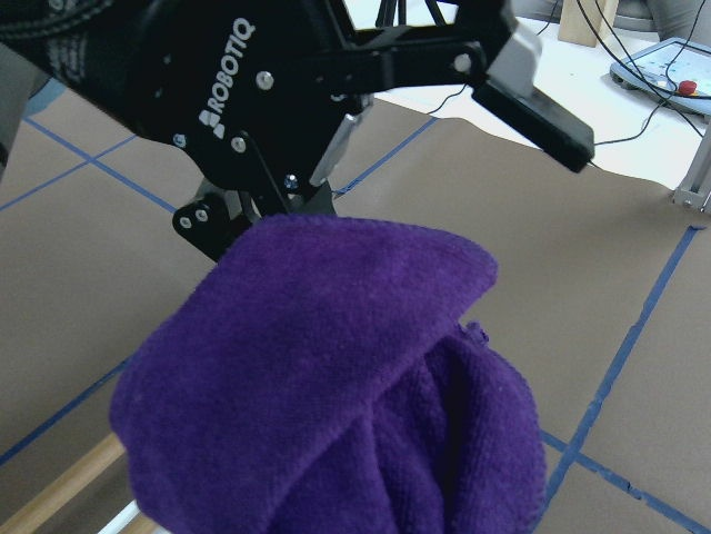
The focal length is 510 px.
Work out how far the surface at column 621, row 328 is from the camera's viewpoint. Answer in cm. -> 52.0
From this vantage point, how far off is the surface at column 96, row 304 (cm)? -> 61.2
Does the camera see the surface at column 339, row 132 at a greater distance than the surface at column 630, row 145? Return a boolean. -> False
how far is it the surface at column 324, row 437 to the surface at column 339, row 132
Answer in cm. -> 11.0
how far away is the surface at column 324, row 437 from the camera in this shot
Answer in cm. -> 11.7
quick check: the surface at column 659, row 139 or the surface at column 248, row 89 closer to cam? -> surface at column 248, row 89
